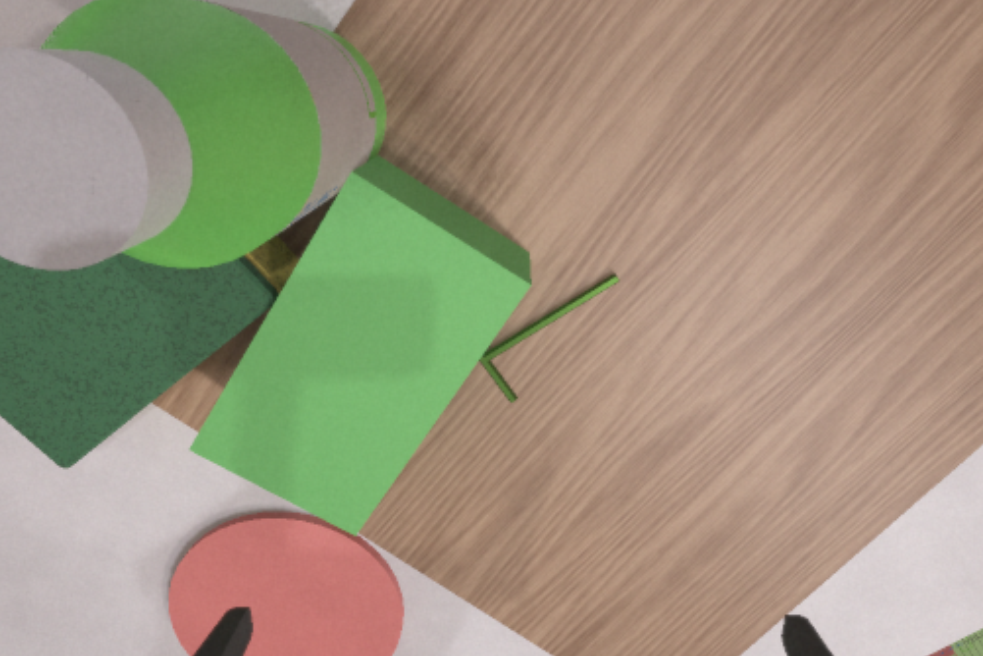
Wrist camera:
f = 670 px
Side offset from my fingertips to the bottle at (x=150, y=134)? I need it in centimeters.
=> 5.1 cm left
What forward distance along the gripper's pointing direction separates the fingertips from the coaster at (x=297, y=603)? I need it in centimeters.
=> roughly 11.4 cm
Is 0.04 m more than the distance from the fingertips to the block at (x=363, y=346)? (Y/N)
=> N
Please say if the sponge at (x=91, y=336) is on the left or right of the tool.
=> left
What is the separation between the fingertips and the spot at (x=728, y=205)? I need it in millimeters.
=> roughly 146 mm
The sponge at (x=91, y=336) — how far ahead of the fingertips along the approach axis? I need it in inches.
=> roughly 3.5 in
